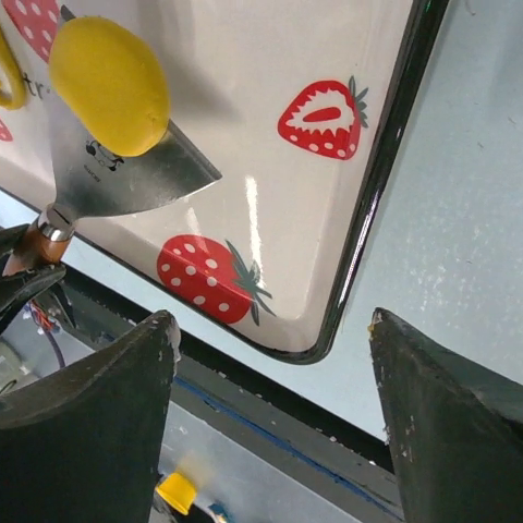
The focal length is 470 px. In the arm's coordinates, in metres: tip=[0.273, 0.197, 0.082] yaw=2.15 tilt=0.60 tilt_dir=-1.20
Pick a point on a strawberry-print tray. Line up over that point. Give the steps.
Strawberry-print tray: at (292, 75)
Going straight down, the gripper lands at: (354, 224)
Gap right in the picture ≈ -0.035 m
Gap up in the picture ≈ 0.048 m
Picture right, in the arm's axes = (cos(yaw), sin(yaw)) = (cos(2.15), sin(2.15)) = (-0.547, 0.837)
Picture up, in the arm's axes = (-sin(yaw), cos(yaw)) = (-0.837, -0.547)
Move = gap right × picture right + gap up × picture up = -0.035 × (-0.547, 0.837) + 0.048 × (-0.837, -0.547) = (-0.021, -0.056) m
Goal = tip + move = (0.273, 0.197) + (-0.021, -0.056) = (0.252, 0.141) m
Length of the move = √((-0.021)² + (-0.056)²) = 0.060 m
Lined up before moving (within 0.02 m)? 0.060 ≥ 0.02, so no
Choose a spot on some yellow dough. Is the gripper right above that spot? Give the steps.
Yellow dough: at (106, 71)
Going straight down, the gripper lands at: (354, 224)
Gap right in the picture ≈ -0.083 m
Gap up in the picture ≈ 0.053 m
Picture right, in the arm's axes = (cos(yaw), sin(yaw)) = (cos(2.15), sin(2.15)) = (-0.547, 0.837)
Picture up, in the arm's axes = (-sin(yaw), cos(yaw)) = (-0.837, -0.547)
Move = gap right × picture right + gap up × picture up = -0.083 × (-0.547, 0.837) + 0.053 × (-0.837, -0.547) = (0.001, -0.098) m
Goal = tip + move = (0.273, 0.197) + (0.001, -0.098) = (0.274, 0.099) m
Length of the move = √(0.001² + (-0.098)²) = 0.098 m
Lined up (within 0.02 m)? 0.098 ≥ 0.02, so no
